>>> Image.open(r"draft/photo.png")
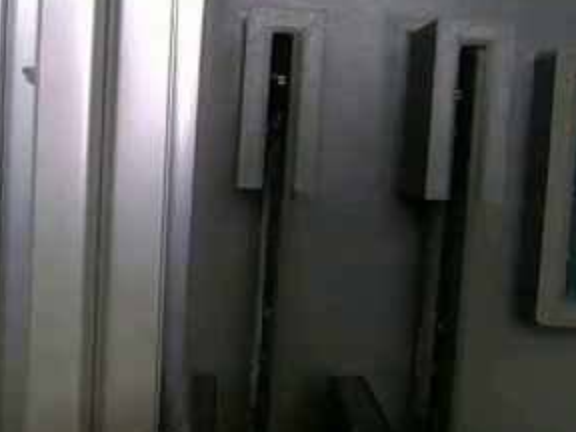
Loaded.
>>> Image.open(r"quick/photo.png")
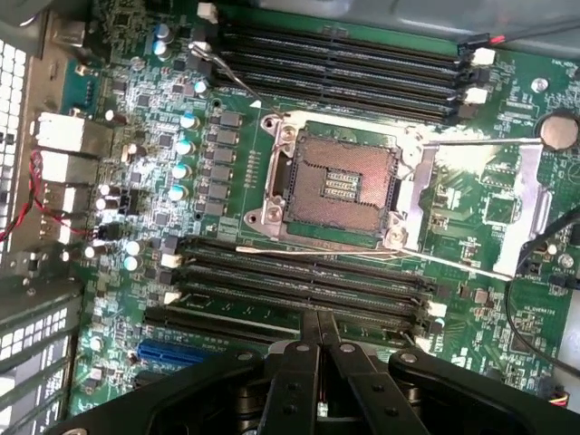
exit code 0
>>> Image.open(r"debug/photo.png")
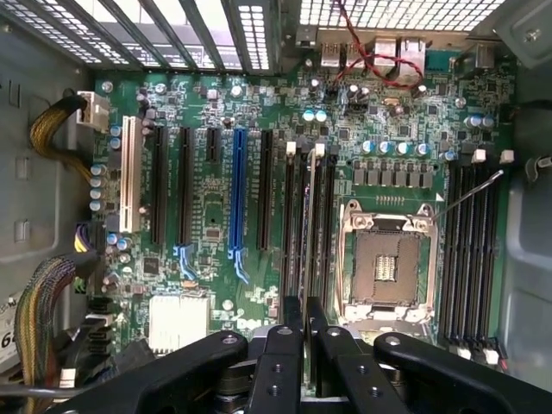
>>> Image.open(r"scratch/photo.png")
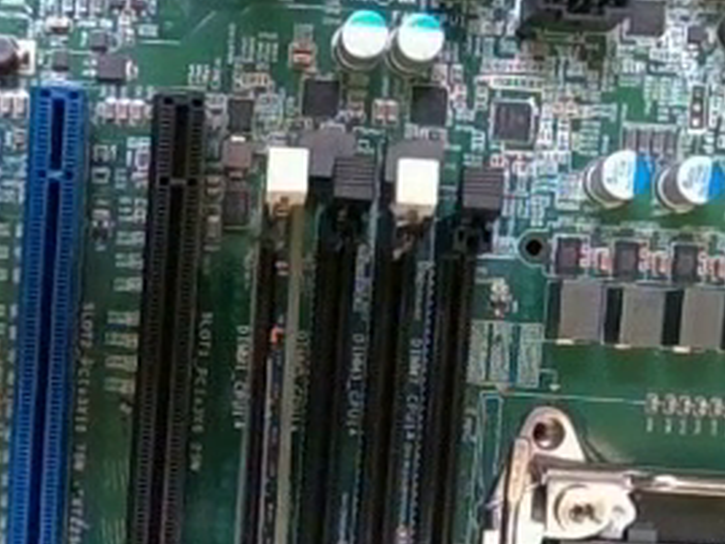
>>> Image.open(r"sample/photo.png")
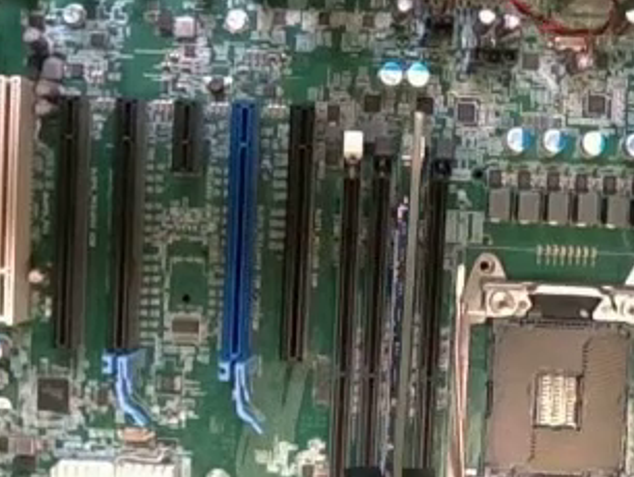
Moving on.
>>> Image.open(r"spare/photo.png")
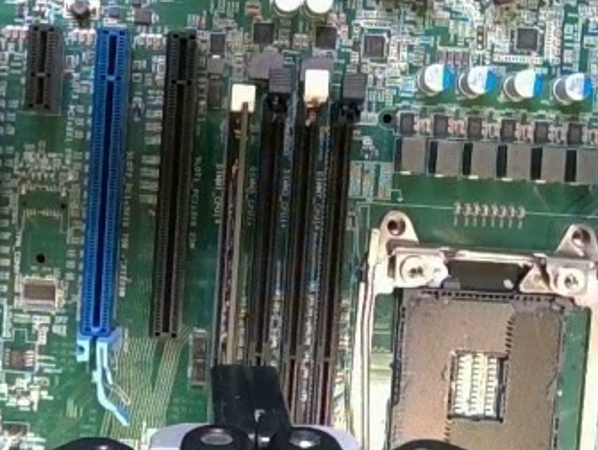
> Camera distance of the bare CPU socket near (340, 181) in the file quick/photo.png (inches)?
8.1 inches
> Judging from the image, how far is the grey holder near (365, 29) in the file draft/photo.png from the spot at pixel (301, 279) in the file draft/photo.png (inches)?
2.2 inches
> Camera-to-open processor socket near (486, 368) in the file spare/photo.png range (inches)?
9.0 inches
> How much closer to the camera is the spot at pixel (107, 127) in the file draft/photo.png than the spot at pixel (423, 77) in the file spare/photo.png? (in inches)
1.3 inches
